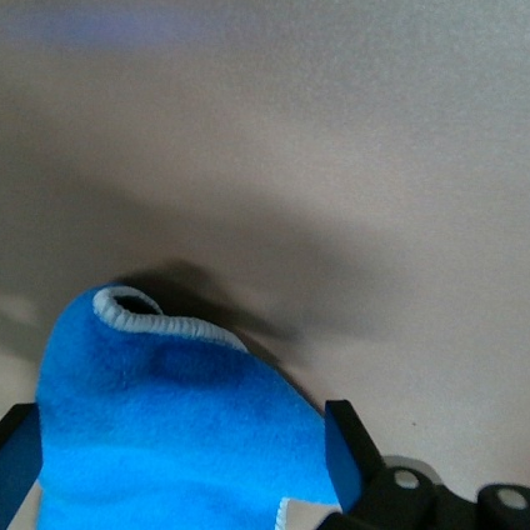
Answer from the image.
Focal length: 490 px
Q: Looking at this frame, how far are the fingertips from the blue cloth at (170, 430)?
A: 22 mm
